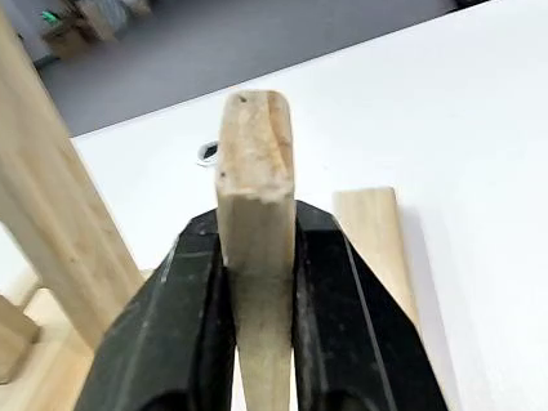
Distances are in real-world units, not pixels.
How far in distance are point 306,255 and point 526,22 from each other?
14.92 inches

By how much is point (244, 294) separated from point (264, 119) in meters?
0.03

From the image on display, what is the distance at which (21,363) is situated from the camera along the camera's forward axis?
0.26 m

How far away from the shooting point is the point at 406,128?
1.021ft

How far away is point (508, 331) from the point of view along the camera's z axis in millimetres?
184

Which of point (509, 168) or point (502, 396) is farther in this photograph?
point (509, 168)

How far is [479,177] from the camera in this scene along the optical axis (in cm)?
25.0

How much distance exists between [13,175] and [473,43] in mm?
374

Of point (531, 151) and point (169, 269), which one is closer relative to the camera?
point (169, 269)

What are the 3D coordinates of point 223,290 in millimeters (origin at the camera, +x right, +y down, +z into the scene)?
(-9, 15, 69)

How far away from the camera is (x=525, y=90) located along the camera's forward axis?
0.939ft

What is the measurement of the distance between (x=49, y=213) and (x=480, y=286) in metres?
0.20

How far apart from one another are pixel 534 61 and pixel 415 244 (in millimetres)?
188

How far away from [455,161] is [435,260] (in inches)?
3.21

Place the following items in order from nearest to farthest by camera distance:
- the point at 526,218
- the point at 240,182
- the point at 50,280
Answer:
1. the point at 240,182
2. the point at 50,280
3. the point at 526,218

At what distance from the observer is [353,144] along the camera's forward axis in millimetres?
324

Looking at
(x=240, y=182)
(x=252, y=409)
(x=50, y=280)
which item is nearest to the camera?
(x=240, y=182)

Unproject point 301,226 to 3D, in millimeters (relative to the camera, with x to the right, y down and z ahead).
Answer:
(5, 4, 80)

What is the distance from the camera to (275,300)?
0.07 metres

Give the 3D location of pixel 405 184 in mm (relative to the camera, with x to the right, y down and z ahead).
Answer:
(88, -14, 270)

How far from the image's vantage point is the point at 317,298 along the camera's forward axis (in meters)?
0.06

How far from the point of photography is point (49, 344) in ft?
0.85
